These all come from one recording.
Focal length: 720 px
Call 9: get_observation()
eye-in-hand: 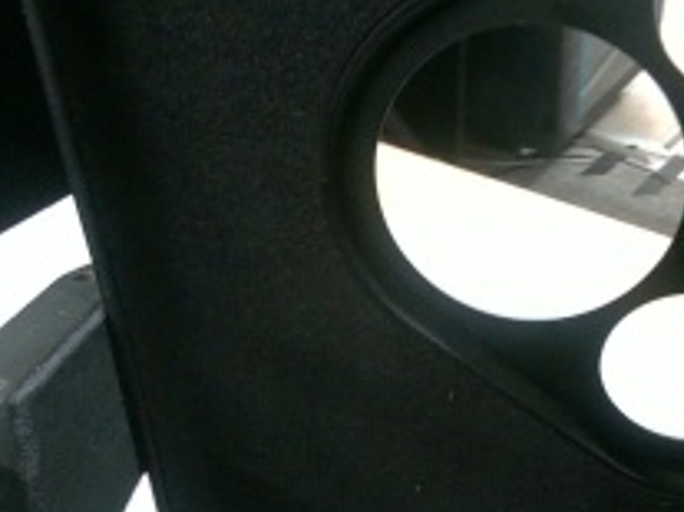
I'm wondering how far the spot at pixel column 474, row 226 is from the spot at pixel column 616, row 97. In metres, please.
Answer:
1.56
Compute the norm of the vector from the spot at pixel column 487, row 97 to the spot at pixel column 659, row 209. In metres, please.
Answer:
0.44
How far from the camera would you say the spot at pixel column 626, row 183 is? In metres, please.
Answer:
1.58
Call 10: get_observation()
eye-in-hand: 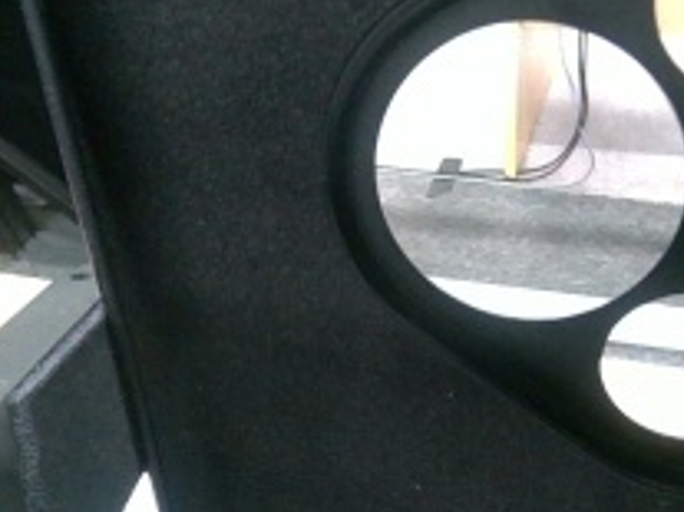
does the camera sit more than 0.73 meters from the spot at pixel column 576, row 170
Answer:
Yes.
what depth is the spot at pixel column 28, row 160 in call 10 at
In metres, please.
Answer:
1.45
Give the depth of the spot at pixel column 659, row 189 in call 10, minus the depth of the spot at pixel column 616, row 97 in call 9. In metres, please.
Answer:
-0.49
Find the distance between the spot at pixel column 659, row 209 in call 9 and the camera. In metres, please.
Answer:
1.49
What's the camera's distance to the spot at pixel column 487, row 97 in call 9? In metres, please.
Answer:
1.59
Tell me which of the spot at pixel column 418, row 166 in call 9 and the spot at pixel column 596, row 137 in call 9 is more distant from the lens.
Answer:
spot at pixel column 596, row 137 in call 9
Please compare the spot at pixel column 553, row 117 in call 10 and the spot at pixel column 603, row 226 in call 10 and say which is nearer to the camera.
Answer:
spot at pixel column 603, row 226 in call 10
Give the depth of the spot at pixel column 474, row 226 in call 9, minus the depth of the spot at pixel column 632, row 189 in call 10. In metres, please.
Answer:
-0.90
